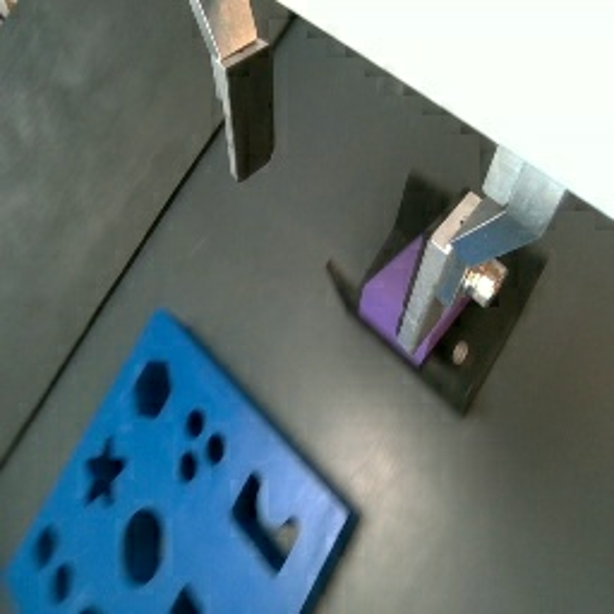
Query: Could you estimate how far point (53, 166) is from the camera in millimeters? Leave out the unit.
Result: 413
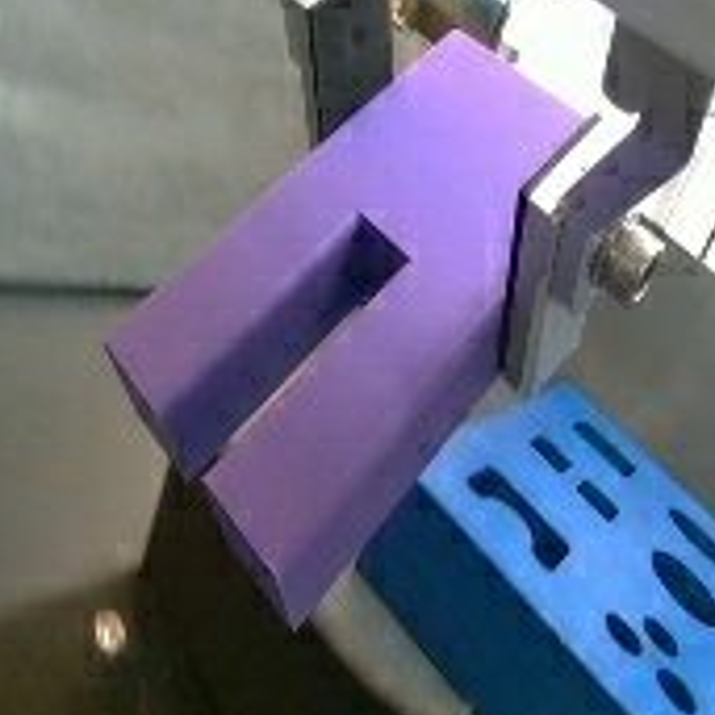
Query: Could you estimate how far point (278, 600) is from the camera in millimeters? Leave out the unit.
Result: 108
